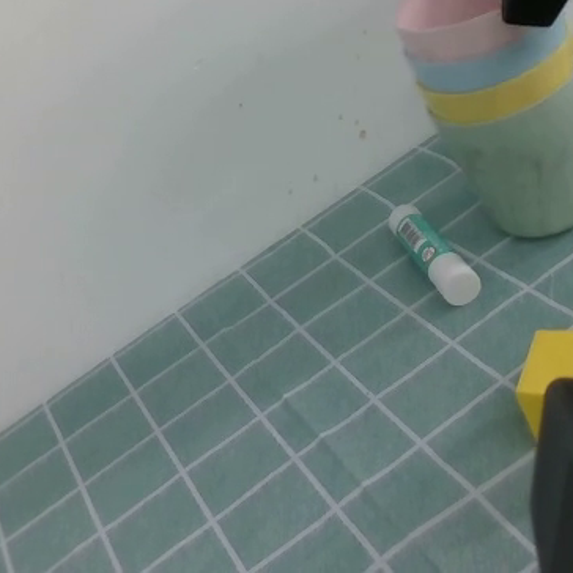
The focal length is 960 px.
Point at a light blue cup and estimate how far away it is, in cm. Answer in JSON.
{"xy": [469, 76], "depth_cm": 46.4}
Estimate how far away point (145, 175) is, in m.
0.586
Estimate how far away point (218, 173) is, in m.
0.607
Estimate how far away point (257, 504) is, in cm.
45.9
